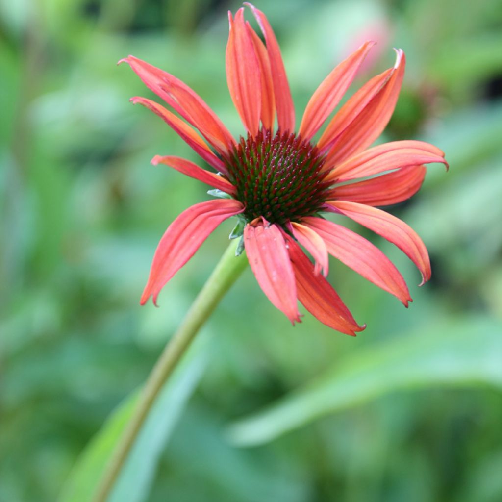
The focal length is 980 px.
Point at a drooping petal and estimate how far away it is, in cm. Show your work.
Position in the image: (277, 74)
Edge pixels: (254, 6), (291, 131)
Size in pixels = sqrt((291 - 254)**2 + (131 - 6)**2) = 130 px
Actual size ~ 3.3 cm
Distance from the camera = focal length * actual size / size in pixels = 980 * 3.3 / 130 = 24.9 cm
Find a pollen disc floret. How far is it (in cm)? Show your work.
Position in the image: (277, 176)
Edge pixels: (233, 152), (323, 202)
Size in pixels = sqrt((323 - 233)**2 + (202 - 152)**2) = 103 px
Actual size ~ 2.6 cm
Distance from the camera = focal length * actual size / size in pixels = 980 * 2.6 / 103 = 24.7 cm
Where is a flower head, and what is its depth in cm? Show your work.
Position in the image: (292, 174)
Edge pixels: (132, 56), (405, 305)
Size in pixels = sqrt((405 - 132)**2 + (305 - 56)**2) = 369 px
Actual size ~ 9.0 cm
Distance from the camera = focal length * actual size / size in pixels = 980 * 9.0 / 369 = 23.9 cm
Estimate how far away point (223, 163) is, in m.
0.249
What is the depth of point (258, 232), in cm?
22.3
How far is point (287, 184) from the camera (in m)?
0.245
